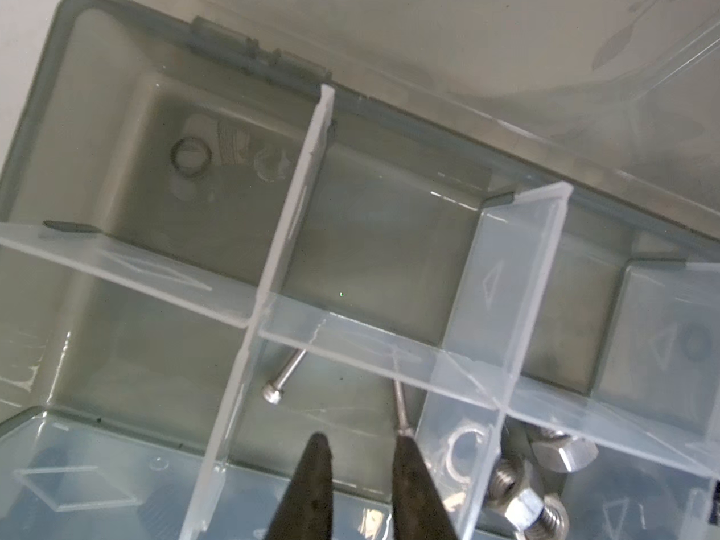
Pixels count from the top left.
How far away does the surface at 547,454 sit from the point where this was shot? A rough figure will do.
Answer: Depth: 6 in.
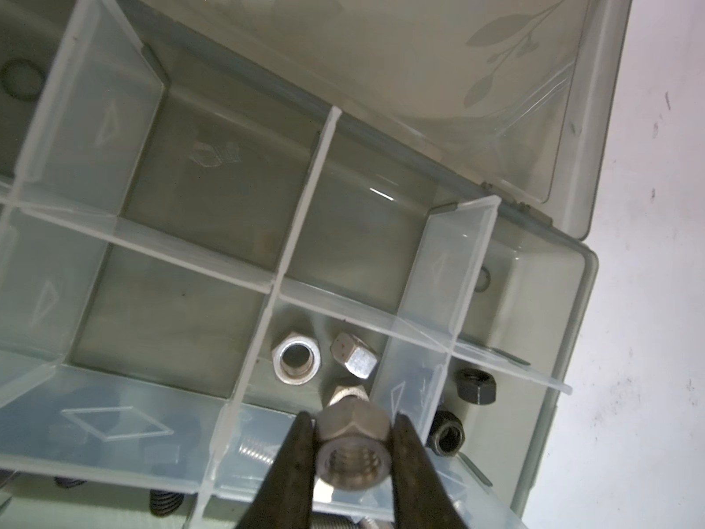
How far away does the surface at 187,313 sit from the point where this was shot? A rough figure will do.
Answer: Depth: 6 in.
